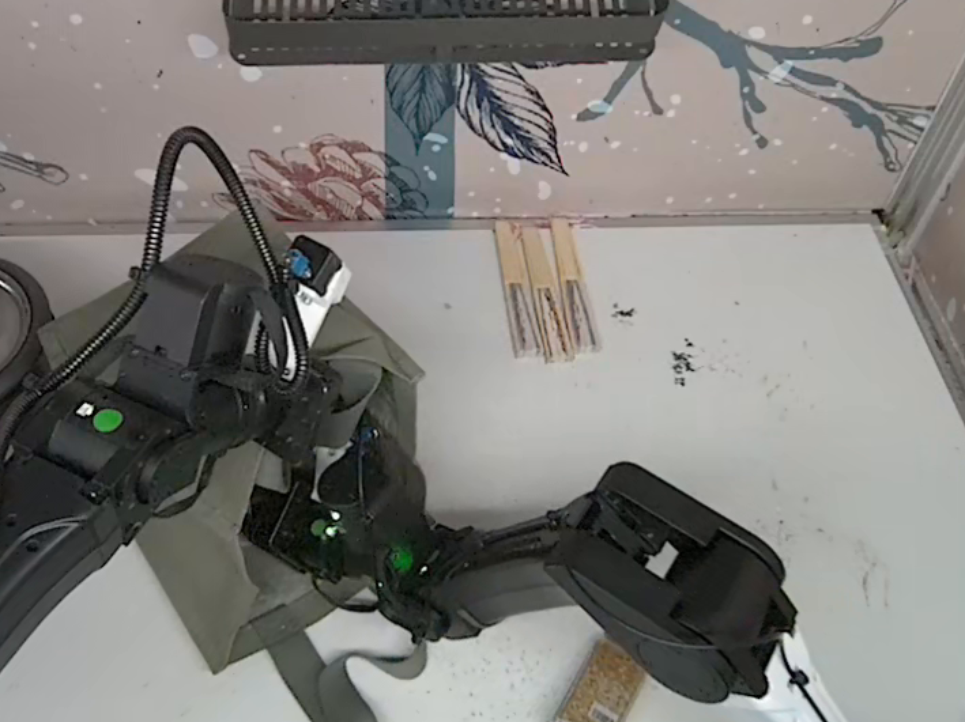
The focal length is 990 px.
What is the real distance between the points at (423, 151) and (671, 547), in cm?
67.2
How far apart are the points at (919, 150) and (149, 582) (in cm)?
101.3
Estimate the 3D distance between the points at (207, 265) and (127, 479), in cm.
14.8
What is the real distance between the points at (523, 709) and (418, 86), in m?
0.669
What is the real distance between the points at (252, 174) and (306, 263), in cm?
59.5
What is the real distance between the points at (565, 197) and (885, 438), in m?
0.459
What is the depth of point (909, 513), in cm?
97.5
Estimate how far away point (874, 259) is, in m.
1.204
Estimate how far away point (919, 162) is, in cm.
121.0
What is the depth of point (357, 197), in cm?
125.5
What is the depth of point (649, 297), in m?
1.155
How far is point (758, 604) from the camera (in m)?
0.599
